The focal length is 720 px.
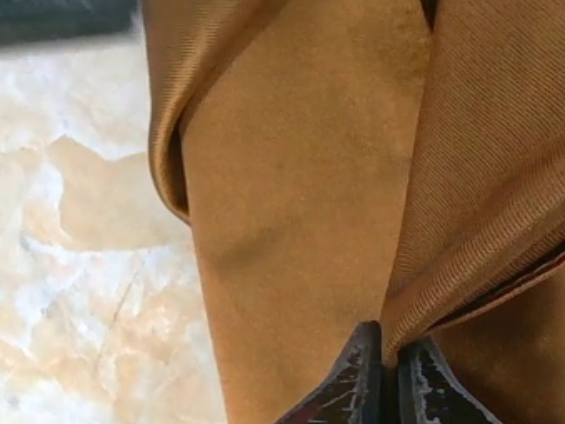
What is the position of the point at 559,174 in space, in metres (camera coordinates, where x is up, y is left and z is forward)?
(0.006, -0.047, 0.116)

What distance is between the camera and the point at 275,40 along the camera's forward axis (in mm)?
161

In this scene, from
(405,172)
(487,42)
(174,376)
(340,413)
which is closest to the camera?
(340,413)

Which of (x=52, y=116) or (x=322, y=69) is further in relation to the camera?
(x=52, y=116)

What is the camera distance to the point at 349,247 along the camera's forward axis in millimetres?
161

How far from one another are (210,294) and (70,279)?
51 millimetres

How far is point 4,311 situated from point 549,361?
15.2 centimetres

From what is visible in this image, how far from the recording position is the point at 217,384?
18.9cm

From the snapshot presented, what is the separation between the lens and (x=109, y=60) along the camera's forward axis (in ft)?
0.656

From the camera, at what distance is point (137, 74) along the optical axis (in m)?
0.197

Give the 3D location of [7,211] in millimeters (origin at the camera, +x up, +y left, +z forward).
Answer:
(0, 74, 215)

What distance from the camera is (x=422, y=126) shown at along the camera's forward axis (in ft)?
0.441

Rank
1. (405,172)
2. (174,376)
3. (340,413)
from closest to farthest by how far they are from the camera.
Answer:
(340,413) → (405,172) → (174,376)

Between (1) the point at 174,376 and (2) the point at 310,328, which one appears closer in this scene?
(2) the point at 310,328

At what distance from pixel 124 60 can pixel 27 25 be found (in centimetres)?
9.7

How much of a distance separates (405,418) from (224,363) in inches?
3.44

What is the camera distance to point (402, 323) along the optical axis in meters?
0.127

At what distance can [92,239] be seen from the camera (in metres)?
0.204

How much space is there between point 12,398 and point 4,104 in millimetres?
82

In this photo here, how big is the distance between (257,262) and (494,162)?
0.213 feet

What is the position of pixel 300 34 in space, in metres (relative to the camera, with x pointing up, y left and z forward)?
(0.038, -0.005, 0.159)

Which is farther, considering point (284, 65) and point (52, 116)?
point (52, 116)

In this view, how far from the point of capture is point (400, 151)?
0.154 metres
